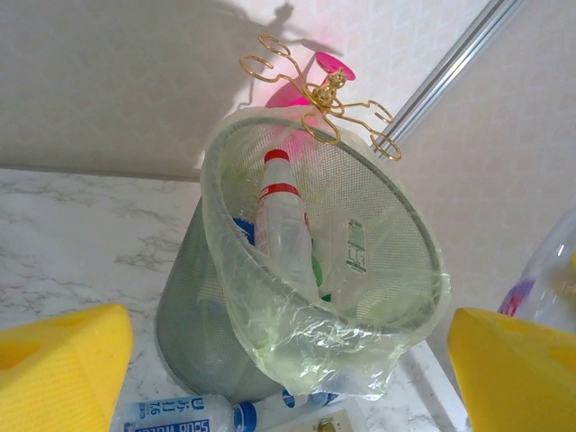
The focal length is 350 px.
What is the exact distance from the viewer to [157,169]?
25.64 inches

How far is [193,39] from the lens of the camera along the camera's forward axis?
0.487 meters

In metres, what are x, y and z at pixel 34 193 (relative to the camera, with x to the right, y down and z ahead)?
(-0.366, -0.031, 0.505)

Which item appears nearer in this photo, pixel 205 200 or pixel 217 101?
pixel 205 200

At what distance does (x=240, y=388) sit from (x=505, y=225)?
0.565 m

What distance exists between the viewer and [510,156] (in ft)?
2.149

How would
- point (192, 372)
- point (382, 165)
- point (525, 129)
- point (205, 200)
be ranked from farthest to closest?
point (525, 129), point (382, 165), point (192, 372), point (205, 200)

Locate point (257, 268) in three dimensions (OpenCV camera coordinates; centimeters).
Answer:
(-2.0, 3.8, 24.9)

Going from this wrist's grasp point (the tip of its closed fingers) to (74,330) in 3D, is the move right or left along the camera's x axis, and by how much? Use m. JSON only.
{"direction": "left", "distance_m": 0.047}

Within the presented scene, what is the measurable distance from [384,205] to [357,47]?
12.88 inches

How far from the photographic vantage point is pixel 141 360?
433mm

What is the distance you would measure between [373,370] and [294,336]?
6.8 centimetres

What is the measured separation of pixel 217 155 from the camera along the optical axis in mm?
305

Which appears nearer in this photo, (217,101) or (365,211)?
(365,211)

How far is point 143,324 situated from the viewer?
1.518 feet

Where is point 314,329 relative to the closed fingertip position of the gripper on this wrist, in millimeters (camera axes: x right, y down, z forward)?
(18, 49, 144)

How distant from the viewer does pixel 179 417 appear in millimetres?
363

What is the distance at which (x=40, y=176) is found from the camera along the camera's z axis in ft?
1.729

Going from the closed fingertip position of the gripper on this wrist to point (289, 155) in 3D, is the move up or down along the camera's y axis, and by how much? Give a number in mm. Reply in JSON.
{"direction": "up", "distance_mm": 104}

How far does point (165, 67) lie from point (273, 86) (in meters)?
0.184

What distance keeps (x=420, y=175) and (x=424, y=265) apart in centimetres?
47.8

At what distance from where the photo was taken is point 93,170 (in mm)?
601

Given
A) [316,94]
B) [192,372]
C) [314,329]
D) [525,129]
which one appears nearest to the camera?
[314,329]

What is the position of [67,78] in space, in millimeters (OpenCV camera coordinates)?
(-292, -181, 465)

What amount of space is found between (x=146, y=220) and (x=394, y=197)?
15.23 inches

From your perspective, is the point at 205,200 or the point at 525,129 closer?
the point at 205,200

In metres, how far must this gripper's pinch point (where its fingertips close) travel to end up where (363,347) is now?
0.180
